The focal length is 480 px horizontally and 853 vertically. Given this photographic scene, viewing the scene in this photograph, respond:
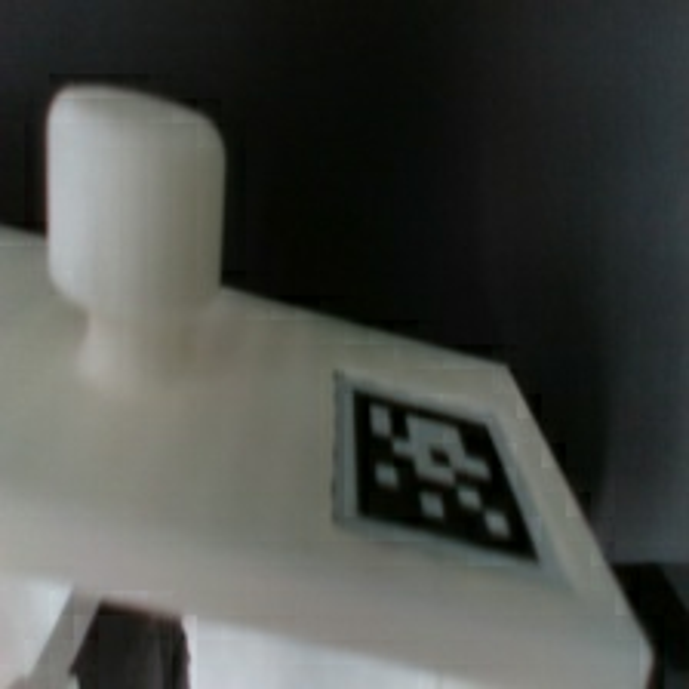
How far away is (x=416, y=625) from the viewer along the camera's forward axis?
1.68 inches

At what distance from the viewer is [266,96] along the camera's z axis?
79 millimetres

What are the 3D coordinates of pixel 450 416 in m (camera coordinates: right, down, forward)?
(0.014, 0.006, 0.067)

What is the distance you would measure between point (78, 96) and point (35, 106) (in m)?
0.039

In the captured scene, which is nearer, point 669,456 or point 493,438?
point 493,438

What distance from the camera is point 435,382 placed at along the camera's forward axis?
0.240 ft

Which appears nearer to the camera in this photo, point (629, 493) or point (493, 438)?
point (493, 438)

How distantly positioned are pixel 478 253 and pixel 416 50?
0.022 meters

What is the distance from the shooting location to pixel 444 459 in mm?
59

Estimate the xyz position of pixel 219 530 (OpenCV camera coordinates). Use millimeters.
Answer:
(-11, 10, 43)

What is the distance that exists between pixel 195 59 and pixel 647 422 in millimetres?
87

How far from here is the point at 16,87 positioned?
0.255ft

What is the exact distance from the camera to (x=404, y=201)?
0.082 m

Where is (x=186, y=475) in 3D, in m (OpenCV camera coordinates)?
(-0.016, 0.007, 0.047)

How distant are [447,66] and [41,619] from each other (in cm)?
9.4

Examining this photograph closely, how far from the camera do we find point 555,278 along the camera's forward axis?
0.085 metres

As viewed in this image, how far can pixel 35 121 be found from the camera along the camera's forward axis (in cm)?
7.9

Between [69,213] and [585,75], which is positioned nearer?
[69,213]

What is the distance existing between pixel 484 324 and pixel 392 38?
0.105 ft

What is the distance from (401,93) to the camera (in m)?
0.079
